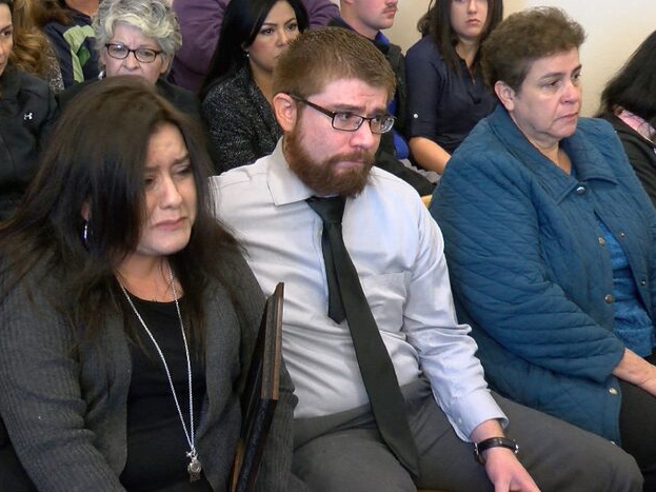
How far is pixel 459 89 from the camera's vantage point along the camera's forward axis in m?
3.09

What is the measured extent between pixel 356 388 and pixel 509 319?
1.32 ft

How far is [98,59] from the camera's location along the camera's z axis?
8.77 ft

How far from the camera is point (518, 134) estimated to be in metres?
1.88

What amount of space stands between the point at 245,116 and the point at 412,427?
3.63 ft

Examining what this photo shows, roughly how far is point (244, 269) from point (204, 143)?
0.75 ft

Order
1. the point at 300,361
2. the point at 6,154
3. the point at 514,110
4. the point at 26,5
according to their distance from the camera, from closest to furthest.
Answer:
the point at 300,361 < the point at 514,110 < the point at 6,154 < the point at 26,5

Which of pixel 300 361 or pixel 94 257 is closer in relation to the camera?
pixel 94 257

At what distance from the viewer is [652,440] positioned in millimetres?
1711

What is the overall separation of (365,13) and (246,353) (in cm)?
194

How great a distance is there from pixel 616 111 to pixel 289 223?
1.27m

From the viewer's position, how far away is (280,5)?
2517mm

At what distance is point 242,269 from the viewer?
1.43 m

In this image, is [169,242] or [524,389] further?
[524,389]

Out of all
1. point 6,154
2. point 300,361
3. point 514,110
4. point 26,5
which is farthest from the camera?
point 26,5

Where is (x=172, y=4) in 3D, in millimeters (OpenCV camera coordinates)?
(-594, -919, 3115)

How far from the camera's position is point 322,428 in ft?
4.98

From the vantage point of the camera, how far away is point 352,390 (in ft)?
5.10

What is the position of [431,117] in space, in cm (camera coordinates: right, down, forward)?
(38, -48, 307)

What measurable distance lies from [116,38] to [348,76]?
1.14 m

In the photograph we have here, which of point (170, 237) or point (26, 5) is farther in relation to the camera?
point (26, 5)

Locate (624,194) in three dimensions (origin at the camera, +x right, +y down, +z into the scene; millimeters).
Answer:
(698, -121, 1971)

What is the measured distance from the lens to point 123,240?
124 cm
